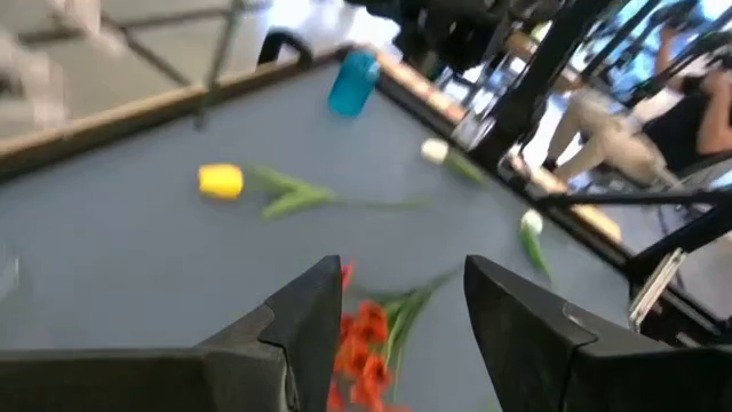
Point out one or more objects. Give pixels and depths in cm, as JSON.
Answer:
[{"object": "blue vase", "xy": [351, 84], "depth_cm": 62.3}]

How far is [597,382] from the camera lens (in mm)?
53

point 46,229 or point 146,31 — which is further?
point 146,31

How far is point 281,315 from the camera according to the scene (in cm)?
6.9

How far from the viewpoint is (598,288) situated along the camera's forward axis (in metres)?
0.652

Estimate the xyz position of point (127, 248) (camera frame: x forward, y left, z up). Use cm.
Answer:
(34.5, 22.8, -3.7)

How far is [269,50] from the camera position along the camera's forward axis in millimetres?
680

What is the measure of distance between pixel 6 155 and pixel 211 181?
176 mm

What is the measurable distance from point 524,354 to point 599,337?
0.016 m

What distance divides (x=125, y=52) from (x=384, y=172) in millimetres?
1847

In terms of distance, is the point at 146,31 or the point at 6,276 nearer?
the point at 6,276

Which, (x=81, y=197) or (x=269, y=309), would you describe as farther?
(x=81, y=197)

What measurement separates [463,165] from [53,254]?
61.1 cm

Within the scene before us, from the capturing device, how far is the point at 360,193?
54.0 centimetres

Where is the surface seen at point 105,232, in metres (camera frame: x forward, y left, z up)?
(0.345, 0.249, -0.022)

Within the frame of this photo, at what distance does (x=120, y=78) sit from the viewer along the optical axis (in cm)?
167.1

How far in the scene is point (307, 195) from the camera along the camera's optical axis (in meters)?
0.475

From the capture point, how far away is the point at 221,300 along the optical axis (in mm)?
353
